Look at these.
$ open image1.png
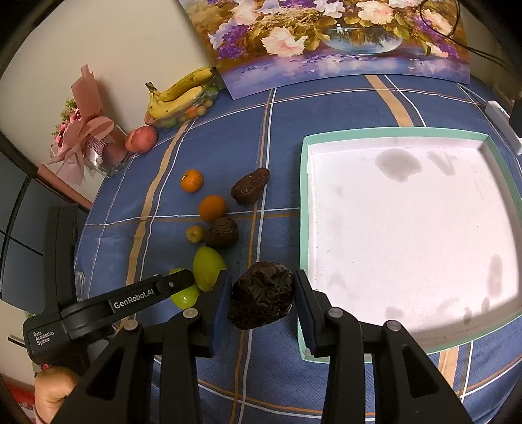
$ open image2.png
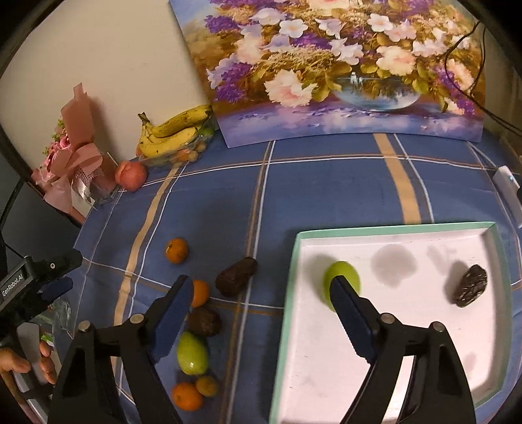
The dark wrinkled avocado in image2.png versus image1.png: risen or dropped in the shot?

dropped

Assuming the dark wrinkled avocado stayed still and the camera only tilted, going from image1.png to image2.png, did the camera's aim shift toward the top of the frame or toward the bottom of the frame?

toward the top of the frame

